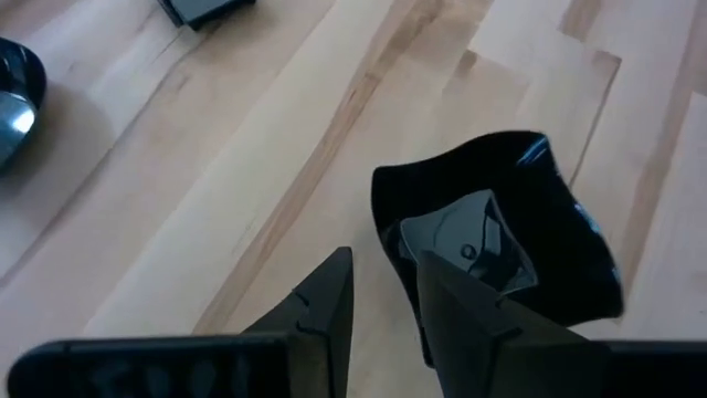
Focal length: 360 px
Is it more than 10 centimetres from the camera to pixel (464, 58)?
yes
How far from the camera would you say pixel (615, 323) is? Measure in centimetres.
Estimated at 17.0 centimetres.
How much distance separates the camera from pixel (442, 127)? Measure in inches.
Maybe 7.9 inches.
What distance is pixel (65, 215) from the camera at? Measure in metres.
It's about 0.181 metres away.
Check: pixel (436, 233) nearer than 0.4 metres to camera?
yes
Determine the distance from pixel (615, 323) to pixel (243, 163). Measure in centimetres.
Approximately 20.3 centimetres.
